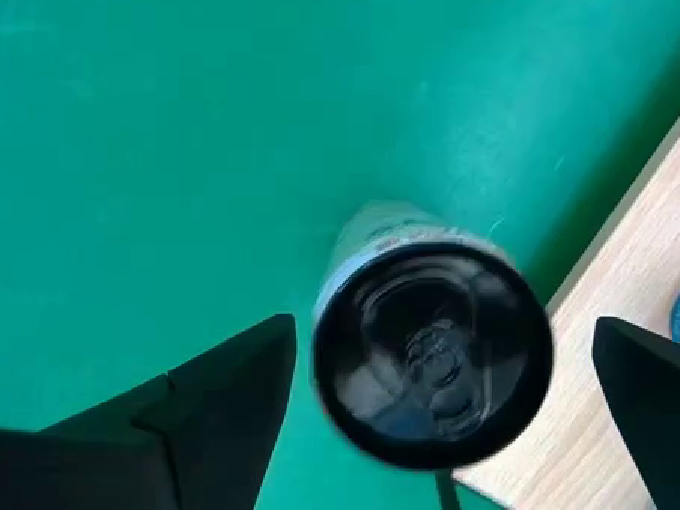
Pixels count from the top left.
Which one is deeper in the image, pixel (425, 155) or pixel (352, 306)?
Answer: Pixel (425, 155).
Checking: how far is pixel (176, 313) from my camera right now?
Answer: 26.2 centimeters.
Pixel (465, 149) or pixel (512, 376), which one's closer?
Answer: Pixel (512, 376).
